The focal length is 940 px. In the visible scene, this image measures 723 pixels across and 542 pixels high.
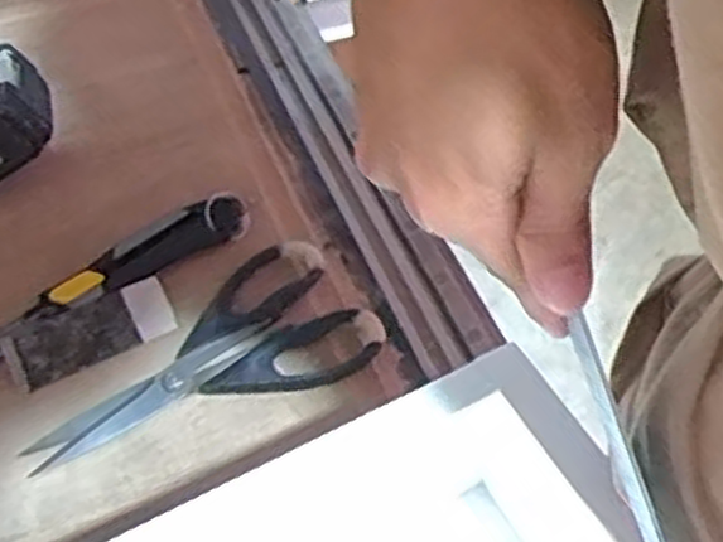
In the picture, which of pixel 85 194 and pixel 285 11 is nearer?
pixel 85 194

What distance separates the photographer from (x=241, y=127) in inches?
28.92

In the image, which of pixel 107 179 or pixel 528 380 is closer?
pixel 528 380

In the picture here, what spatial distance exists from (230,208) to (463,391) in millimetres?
268

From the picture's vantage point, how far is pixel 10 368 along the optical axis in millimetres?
575

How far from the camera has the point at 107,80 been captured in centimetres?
76.3

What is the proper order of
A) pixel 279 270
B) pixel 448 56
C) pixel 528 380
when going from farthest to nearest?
pixel 279 270
pixel 528 380
pixel 448 56

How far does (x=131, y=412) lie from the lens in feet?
1.830

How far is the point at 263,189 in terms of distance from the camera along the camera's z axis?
67.9 cm

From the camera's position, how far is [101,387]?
57.4cm

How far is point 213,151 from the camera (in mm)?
714

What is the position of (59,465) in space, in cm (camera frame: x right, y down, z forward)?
(-17.2, 11.1, 54.0)

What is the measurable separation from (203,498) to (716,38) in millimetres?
288

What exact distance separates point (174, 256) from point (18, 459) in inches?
6.34

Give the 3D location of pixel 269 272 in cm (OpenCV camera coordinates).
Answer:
(-6.0, 0.1, 61.5)

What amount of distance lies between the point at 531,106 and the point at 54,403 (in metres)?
0.408

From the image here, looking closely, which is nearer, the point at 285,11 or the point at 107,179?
the point at 107,179

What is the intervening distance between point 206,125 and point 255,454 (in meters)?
0.295

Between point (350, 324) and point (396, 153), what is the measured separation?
312 millimetres

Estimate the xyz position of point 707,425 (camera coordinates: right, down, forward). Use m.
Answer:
(0.117, 0.052, 0.314)

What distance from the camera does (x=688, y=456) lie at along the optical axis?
1.063 feet

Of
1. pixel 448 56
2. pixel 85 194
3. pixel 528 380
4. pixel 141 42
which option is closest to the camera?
pixel 448 56

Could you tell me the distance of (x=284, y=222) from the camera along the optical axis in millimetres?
654
